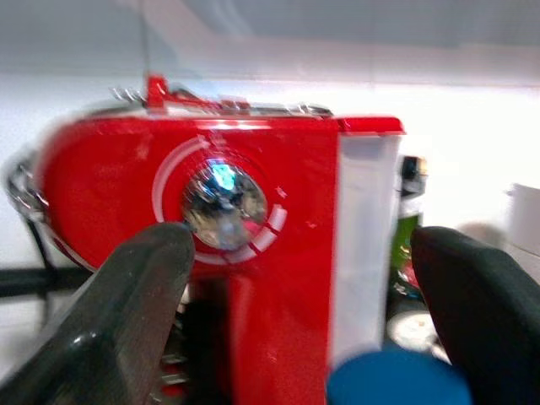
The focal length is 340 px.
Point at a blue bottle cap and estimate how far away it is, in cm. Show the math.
Pixel: (397, 375)
Endpoints: (331, 375), (460, 375)
Size in the image = 460 - 331 = 129 px
True size: about 2.8 cm
Depth = focal length * true size / size in the image = 340 * 2.8 / 129 = 7.4 cm
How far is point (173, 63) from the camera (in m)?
0.389
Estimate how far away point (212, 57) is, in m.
0.400
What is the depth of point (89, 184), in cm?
18.8
